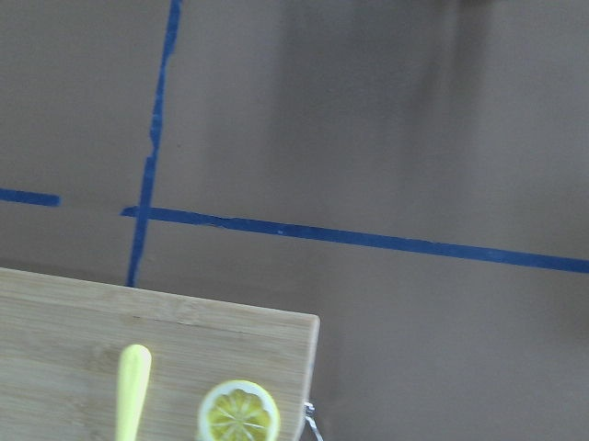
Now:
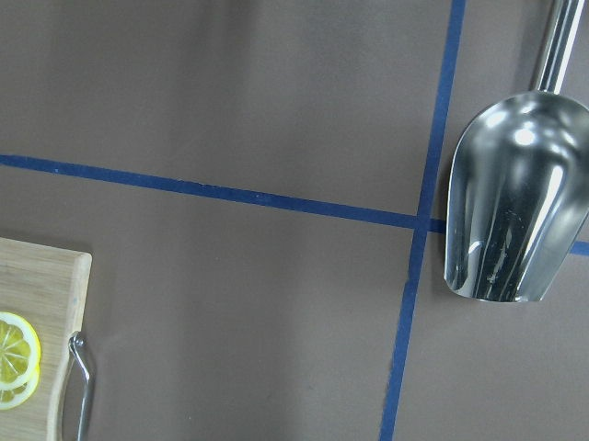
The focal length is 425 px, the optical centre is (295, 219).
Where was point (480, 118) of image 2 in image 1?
out of view
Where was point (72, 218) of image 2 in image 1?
[296, 279]
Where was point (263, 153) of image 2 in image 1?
[494, 210]
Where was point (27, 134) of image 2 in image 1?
[248, 197]
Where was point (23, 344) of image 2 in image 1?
[262, 413]
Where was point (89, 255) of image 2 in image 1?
[318, 319]
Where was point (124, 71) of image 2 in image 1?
[347, 132]
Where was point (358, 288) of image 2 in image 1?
out of view
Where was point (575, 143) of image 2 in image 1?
out of view
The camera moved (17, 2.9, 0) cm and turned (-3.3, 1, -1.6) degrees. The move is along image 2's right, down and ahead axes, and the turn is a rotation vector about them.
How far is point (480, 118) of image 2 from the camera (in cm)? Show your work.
In image 1: out of view, so can't triangulate
Depth ≈ 28.2 cm
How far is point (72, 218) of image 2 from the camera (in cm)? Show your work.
In image 1: (296, 279)
Lens distortion: small
Without the rotation = (296, 279) rotated by (3.3, -1, 1.6) degrees = (287, 254)
Disparity in x = 287 − 72 = 215 px
Pixels from centre = 287 − 295 = -8 px
Depth = (focal length × move right − pixels from centre × move ahead) / disparity = (425 × 17 − (-8) × 0) / 215 = (7225 − 0) / 215 = 7225 / 215 = 33.6 cm
